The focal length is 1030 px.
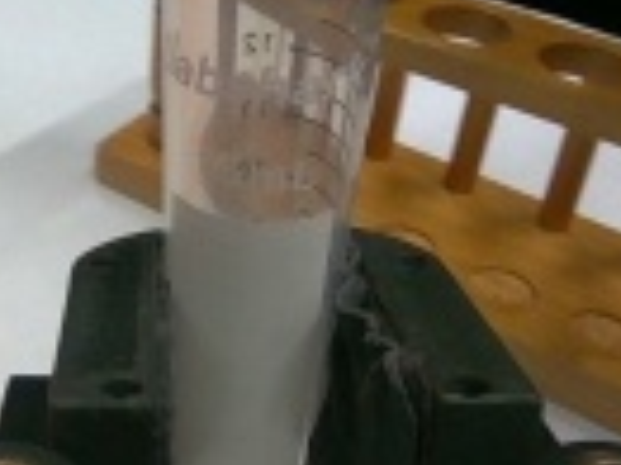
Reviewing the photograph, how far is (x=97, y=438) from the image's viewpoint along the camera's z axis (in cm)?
7.1

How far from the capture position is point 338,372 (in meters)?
0.088

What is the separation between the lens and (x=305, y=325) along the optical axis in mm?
82

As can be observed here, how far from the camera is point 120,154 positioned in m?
0.331

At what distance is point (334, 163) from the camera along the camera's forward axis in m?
0.073

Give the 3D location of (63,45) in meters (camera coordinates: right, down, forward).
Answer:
(-0.101, -0.076, 0.415)

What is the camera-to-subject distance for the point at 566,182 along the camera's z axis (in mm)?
318

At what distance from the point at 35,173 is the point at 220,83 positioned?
28.8cm

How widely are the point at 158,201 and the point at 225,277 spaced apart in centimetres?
25.8

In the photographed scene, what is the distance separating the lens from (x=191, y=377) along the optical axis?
3.42 inches

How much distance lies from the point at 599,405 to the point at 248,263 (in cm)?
22.4

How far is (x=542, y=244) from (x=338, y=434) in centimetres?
24.2

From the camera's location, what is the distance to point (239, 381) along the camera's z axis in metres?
0.085

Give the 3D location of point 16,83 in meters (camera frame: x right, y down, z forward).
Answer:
(-0.113, -0.058, 0.387)

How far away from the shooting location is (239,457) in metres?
0.092

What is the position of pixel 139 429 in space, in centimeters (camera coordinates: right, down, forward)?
(-1.2, 1.4, 7.1)

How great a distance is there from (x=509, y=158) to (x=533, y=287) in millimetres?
90
